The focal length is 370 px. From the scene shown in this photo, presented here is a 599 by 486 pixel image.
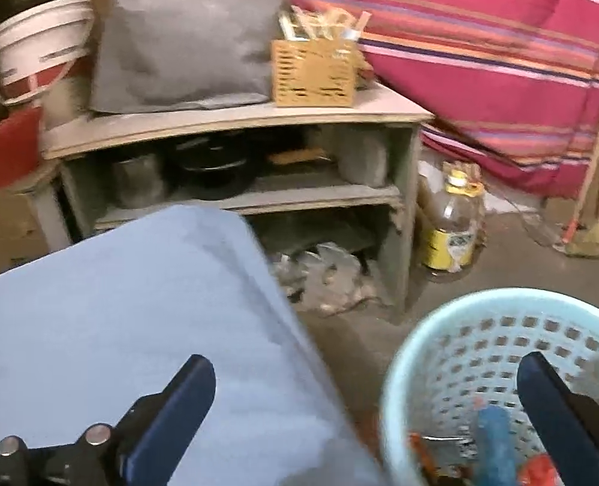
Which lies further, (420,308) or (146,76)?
(420,308)

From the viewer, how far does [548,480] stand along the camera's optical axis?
253 millimetres

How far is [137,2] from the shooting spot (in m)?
0.593

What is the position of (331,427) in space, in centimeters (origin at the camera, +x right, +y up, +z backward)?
(1.7, -11.8, -21.6)

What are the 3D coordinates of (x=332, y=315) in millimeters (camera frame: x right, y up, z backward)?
(88, -196, -996)

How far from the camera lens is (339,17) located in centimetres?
77.8

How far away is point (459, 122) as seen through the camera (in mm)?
1032

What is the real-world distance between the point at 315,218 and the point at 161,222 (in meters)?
0.642

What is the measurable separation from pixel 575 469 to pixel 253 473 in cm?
18.6

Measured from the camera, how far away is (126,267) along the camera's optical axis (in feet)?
1.222

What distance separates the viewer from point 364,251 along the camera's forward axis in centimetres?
104.1

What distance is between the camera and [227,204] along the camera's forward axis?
2.594 feet

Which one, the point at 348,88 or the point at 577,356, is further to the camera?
the point at 348,88

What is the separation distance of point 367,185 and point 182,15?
0.545 metres

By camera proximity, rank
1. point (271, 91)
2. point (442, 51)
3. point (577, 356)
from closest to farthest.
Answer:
point (577, 356) < point (271, 91) < point (442, 51)

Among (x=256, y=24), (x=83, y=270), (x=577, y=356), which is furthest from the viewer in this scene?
(x=256, y=24)

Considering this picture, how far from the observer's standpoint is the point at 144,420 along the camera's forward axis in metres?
0.075

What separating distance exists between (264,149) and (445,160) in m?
0.673

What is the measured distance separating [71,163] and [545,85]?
1383 millimetres

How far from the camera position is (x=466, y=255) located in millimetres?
1028

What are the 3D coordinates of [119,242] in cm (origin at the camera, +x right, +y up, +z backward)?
(-22.0, 0.3, -41.3)

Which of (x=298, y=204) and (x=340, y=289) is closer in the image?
(x=298, y=204)

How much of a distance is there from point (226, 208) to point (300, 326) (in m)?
0.483
